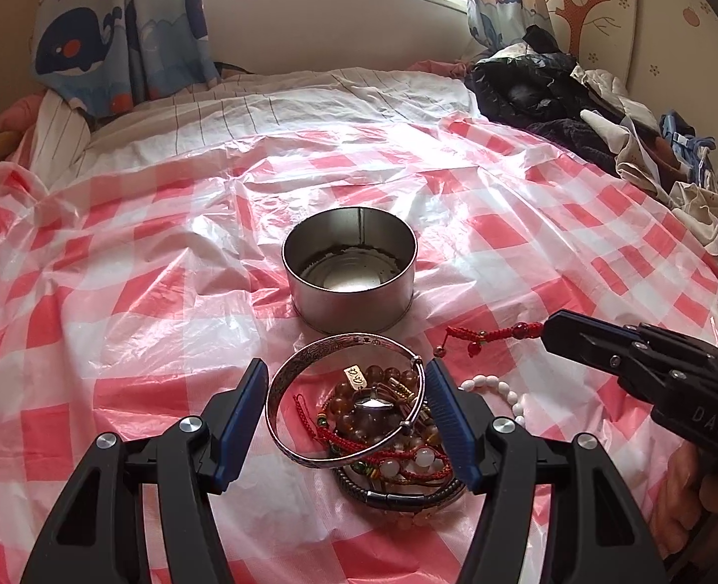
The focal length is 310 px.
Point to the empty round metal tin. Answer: x=349, y=276
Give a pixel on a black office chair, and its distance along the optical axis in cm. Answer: I can't find the black office chair in this picture.
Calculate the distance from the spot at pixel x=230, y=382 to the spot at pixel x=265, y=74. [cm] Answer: Just about 100.8 cm.
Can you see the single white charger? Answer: No
